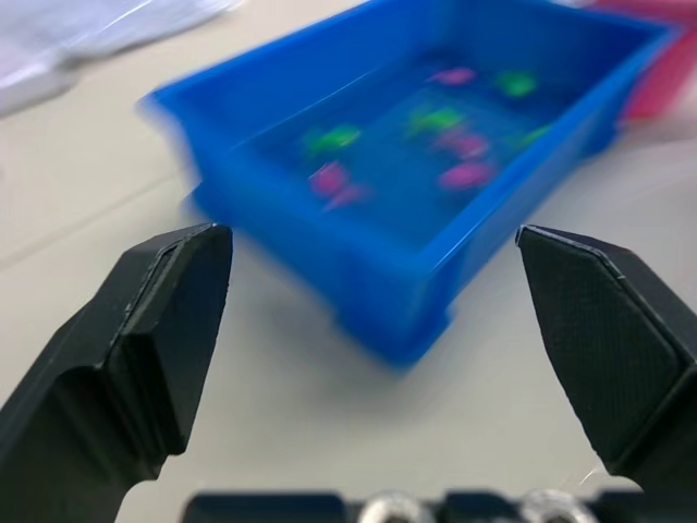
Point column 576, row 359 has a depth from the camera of 7.7 cm.
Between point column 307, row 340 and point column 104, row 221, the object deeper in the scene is point column 104, row 221.
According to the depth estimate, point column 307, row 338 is 20.9 cm from the camera.
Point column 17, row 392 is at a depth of 5.3 cm.
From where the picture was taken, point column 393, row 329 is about 18.4 cm away.
